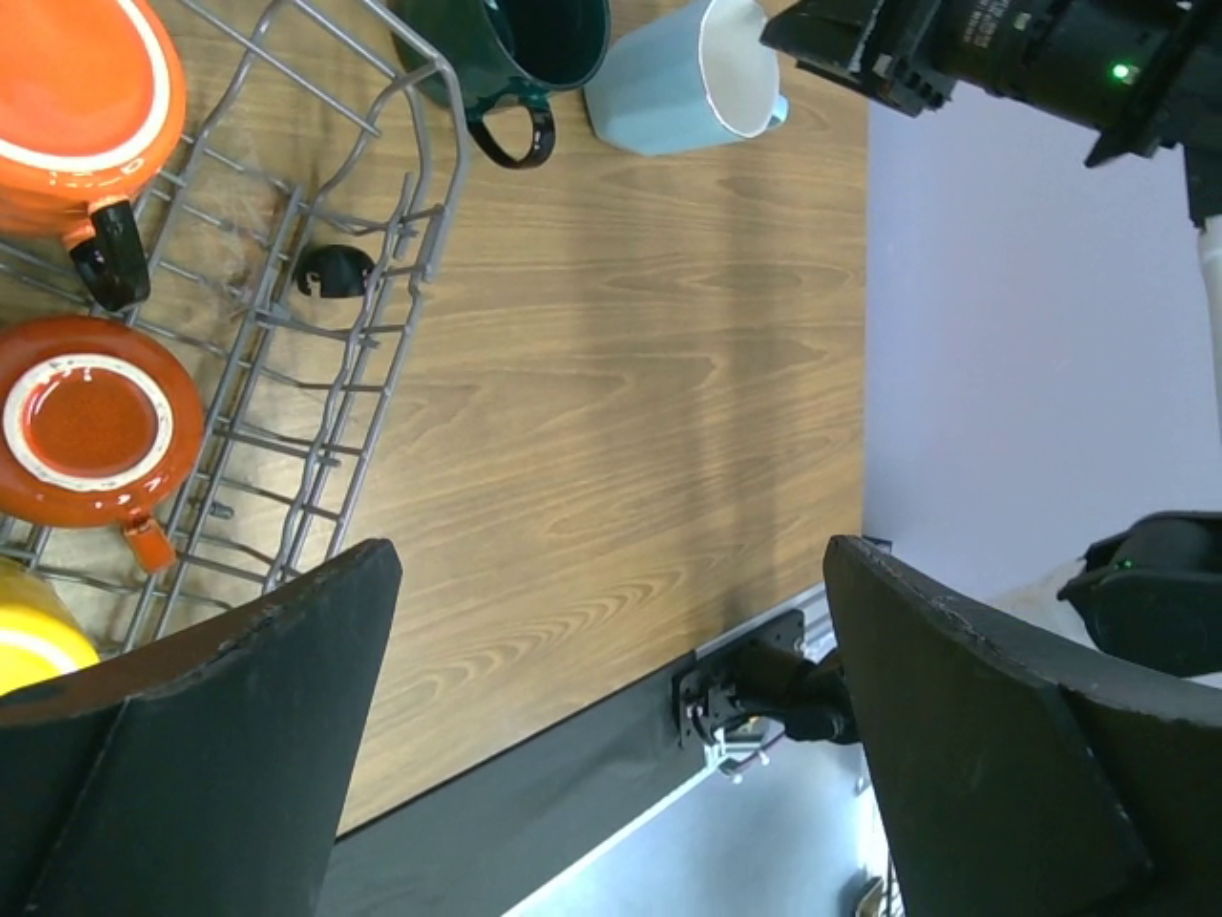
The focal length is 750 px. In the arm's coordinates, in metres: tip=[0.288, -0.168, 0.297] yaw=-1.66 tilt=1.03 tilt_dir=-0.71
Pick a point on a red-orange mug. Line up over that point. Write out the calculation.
Red-orange mug: pixel (86, 430)
Spot straight below the gripper: (196, 457)
Offset right in the picture ≈ -0.052 m
Offset up in the picture ≈ 0.018 m
Picture right, in the arm's axes = (cos(yaw), sin(yaw)) = (cos(-1.66), sin(-1.66)) = (-0.089, -0.996)
Picture up, in the arm's axes = (-sin(yaw), cos(yaw)) = (0.996, -0.089)
Move = offset right × picture right + offset up × picture up = -0.052 × (-0.089, -0.996) + 0.018 × (0.996, -0.089) = (0.023, 0.050) m
Target = tip + move = (0.288, -0.168) + (0.023, 0.050) = (0.311, -0.118) m
Length of the move = √(0.023² + 0.050²) = 0.055 m
Lined up before the move (within 0.02 m)? 0.055 ≥ 0.02, so no
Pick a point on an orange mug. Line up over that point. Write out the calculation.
Orange mug: pixel (77, 96)
Spot straight below the gripper: (196, 457)
Offset right in the picture ≈ -0.050 m
Offset up in the picture ≈ 0.126 m
Picture right, in the arm's axes = (cos(yaw), sin(yaw)) = (cos(-1.66), sin(-1.66)) = (-0.089, -0.996)
Picture up, in the arm's axes = (-sin(yaw), cos(yaw)) = (0.996, -0.089)
Move = offset right × picture right + offset up × picture up = -0.050 × (-0.089, -0.996) + 0.126 × (0.996, -0.089) = (0.130, 0.039) m
Target = tip + move = (0.288, -0.168) + (0.130, 0.039) = (0.418, -0.129) m
Length of the move = √(0.130² + 0.039²) = 0.136 m
Lined up before the move (within 0.02 m)? 0.136 ≥ 0.02, so no
